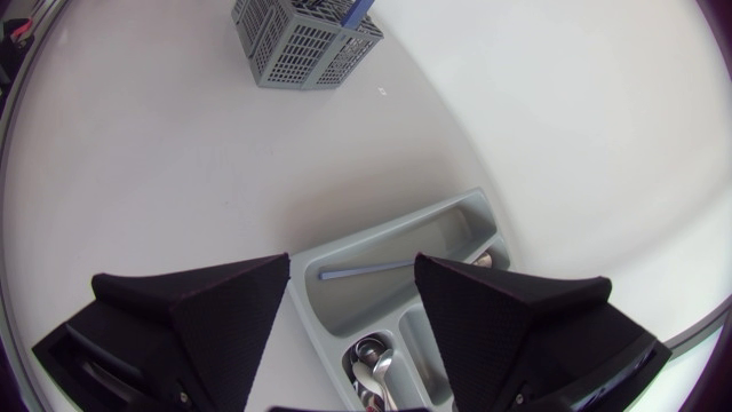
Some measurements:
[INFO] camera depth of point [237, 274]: 6.8 cm
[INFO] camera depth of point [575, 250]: 48.0 cm
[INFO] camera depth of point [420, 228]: 36.3 cm
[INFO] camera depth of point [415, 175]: 41.7 cm
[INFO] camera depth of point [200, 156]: 22.6 cm
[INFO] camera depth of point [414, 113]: 51.8 cm
